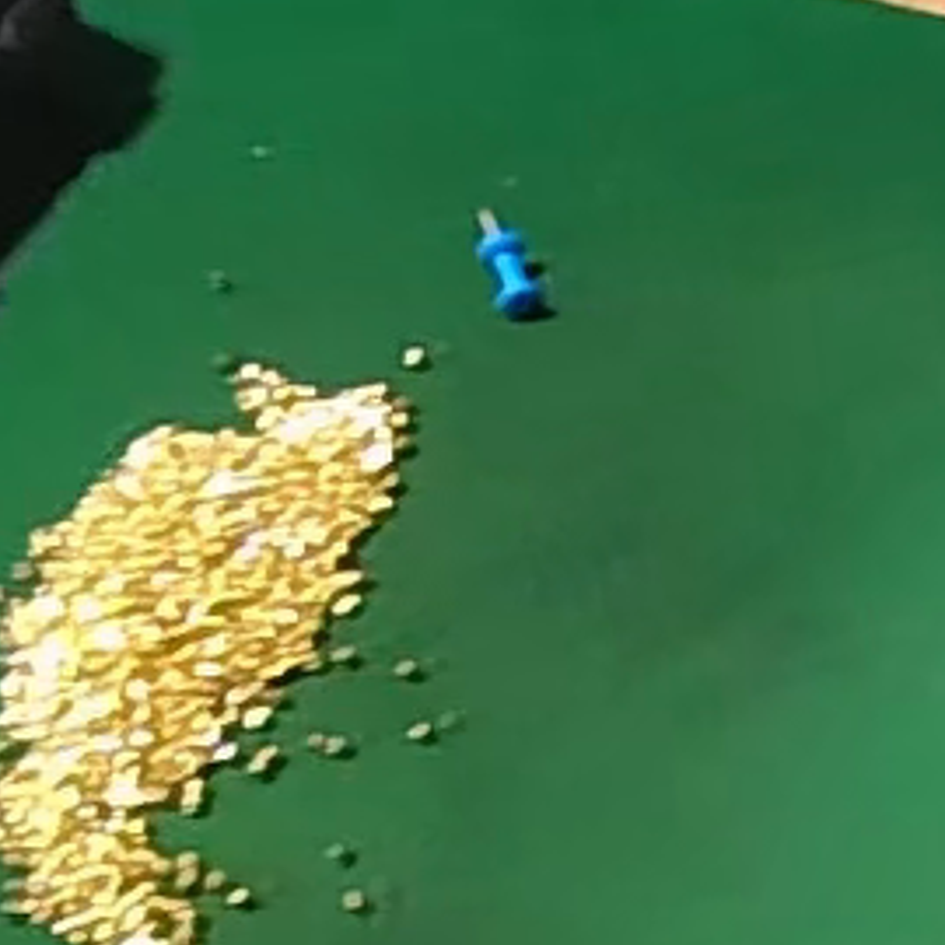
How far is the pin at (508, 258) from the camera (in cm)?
32.1
